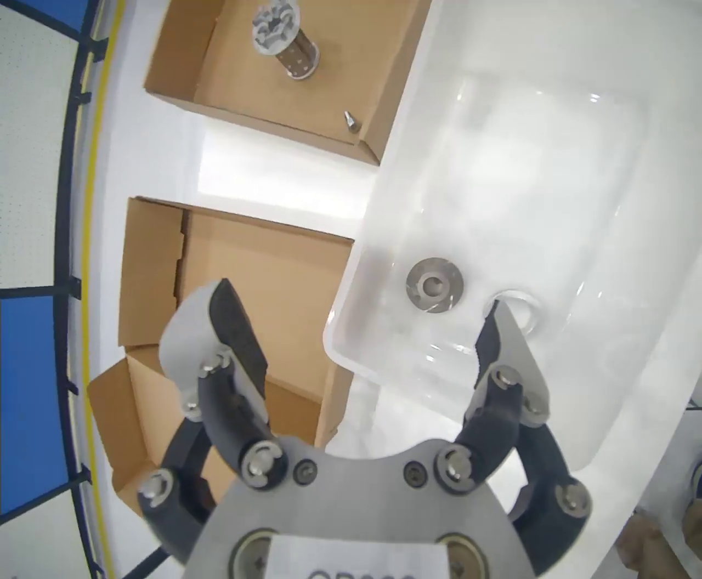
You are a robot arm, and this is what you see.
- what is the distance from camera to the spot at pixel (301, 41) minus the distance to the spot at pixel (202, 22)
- Something like -77 millimeters.
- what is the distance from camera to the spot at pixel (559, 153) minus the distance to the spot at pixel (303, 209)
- Something like -88 millimeters.
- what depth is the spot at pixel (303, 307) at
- I'd say 324 millimeters.
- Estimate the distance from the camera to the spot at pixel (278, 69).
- Close to 296 millimeters.
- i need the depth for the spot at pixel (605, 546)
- Its depth is about 228 millimeters.
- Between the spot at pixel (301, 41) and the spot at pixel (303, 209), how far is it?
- It comes to 161 millimeters.
